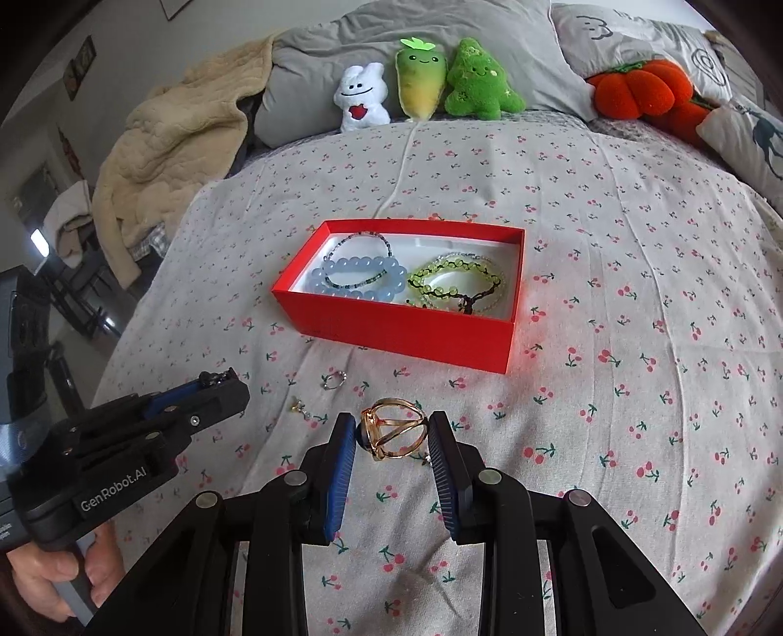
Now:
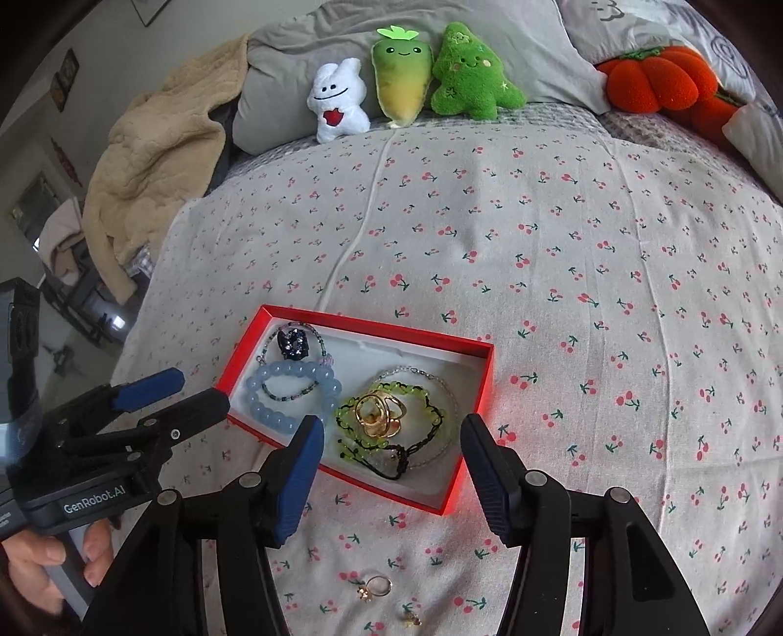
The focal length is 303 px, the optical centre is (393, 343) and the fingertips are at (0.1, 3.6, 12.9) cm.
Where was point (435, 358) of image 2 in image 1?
[479, 245]
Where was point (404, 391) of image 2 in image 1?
[459, 266]
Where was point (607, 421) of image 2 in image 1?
[614, 305]
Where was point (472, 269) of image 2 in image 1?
[493, 211]
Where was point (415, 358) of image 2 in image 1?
[463, 247]
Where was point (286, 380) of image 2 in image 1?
[350, 274]
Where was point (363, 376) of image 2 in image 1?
[422, 262]
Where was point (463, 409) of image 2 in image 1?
[508, 275]
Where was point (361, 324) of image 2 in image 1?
[416, 227]
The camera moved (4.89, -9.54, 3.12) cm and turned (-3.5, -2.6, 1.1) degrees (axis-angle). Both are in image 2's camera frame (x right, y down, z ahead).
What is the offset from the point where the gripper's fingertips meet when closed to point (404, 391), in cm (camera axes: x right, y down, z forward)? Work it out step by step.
Same point in image 1: (459, 266)
Lens distortion: small
Corrected for the turn = (459, 266) rotated by (3.5, 2.6, -1.1) degrees = (473, 244)
Parallax in y = 244 - 391 = -147 px
Pixels from centre = 244 - 343 = -99 px
Depth = (focal length * move down - pixels from centre * move ahead) / parallax = (303 * (-9.54) - (-99) * 3.12) / (-147) = (-2890.62 - (-308.88)) / (-147) = -2581.74 / (-147) = 17.6 cm
Right of the camera = (x - centre x) * depth / focal length = (404 - 393) * 17.6 / 303 = 0.6 cm
Down from the camera = (y - centre y) * depth / focal length = (391 - 343) * 17.6 / 303 = 2.8 cm
Offset = (right, down, depth) - fingertips = (0.6, 2.8, 17.6) - (0.1, 3.6, 12.9) = (0.5, -0.8, 4.7) cm
If I closed now, would that point be between the fingertips? no
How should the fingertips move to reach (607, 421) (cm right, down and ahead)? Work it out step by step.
Same point in image 1: (614, 305)
Lens distortion: too large to triangulate
Estimated depth ≈ 15.2 cm
Right of the camera ≈ 13.5 cm
Down from the camera ≈ 5.0 cm
Offset = (right, down, depth) - fingertips = (13.5, 5.0, 15.2) - (0.1, 3.6, 12.9) = (13.4, 1.4, 2.3) cm
If I closed now, would that point be between the fingertips? no
